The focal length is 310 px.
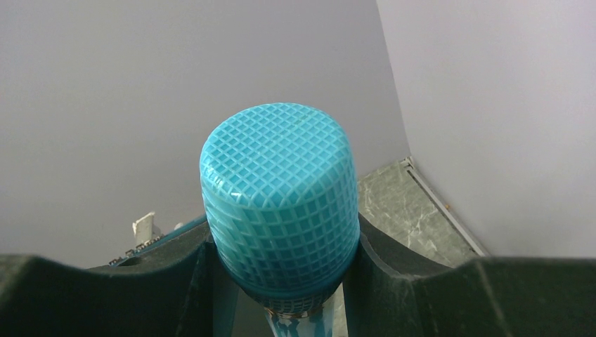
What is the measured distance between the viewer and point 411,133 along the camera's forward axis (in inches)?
31.89

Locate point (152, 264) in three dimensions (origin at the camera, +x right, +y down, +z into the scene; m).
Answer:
(-0.035, 0.022, 0.069)

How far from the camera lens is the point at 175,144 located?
0.745 m

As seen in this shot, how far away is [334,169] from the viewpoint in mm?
68

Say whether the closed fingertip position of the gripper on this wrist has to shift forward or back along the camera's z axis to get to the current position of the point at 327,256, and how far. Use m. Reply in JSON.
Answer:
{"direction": "back", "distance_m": 0.070}

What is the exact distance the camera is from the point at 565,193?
1.169ft

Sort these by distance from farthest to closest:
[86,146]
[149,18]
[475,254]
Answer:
[86,146]
[475,254]
[149,18]

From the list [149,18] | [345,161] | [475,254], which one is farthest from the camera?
[475,254]

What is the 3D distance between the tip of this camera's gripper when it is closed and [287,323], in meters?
0.056

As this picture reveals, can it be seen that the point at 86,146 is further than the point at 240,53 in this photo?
Yes

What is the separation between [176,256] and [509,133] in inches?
18.11

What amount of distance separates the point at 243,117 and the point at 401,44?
626 millimetres

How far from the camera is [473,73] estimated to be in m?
0.428

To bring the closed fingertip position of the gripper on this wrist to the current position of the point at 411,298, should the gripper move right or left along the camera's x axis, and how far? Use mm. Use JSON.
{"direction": "right", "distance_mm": 24}

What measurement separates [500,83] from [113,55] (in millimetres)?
683

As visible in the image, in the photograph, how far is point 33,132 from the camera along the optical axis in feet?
2.181

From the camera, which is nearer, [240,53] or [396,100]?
[240,53]

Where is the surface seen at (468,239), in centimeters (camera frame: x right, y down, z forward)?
(35.5, 15.5, 65.3)

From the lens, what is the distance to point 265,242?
0.070 meters

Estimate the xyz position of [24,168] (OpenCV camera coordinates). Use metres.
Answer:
(-0.654, 0.004, 0.708)

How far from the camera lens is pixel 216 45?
2.081ft

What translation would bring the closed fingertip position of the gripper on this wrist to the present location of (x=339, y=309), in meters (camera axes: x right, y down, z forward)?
(0.082, 0.280, 0.488)

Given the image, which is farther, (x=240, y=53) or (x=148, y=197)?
(x=148, y=197)

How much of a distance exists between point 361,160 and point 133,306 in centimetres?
85.2

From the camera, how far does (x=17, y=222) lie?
0.784 meters

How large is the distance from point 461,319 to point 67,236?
41.92 inches

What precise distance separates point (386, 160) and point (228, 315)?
32.96 inches
